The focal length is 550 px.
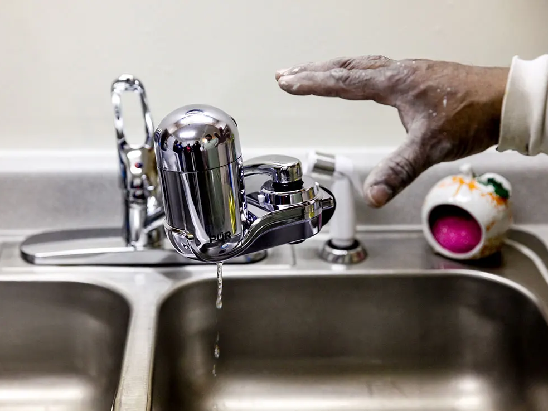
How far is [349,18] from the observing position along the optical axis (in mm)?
756

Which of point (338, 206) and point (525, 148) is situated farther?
point (338, 206)

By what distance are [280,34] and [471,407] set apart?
0.55 m

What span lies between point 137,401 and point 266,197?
224 mm

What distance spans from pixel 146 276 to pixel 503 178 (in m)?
0.50

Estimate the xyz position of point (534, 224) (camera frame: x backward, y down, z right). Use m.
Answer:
(-0.81, 0.03, 0.38)

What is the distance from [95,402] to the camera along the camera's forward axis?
0.69 meters

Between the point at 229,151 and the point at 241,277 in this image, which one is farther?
the point at 241,277

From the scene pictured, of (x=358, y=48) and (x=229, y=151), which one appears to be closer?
(x=229, y=151)

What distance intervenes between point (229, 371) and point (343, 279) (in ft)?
0.63

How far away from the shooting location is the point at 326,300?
0.72 meters

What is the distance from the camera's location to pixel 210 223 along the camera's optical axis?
0.48m

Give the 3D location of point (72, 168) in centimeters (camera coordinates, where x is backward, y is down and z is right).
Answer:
(-78, -5, -29)

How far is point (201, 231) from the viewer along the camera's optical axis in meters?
0.49

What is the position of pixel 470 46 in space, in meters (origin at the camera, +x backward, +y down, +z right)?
(-0.77, -0.22, 0.28)

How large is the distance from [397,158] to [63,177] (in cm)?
50

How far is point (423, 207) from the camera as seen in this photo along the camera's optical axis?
0.73 meters

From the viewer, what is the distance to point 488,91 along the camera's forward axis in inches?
19.6

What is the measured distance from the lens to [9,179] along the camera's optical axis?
30.6 inches

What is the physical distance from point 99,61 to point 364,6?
0.37 meters

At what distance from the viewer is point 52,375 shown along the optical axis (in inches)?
28.8
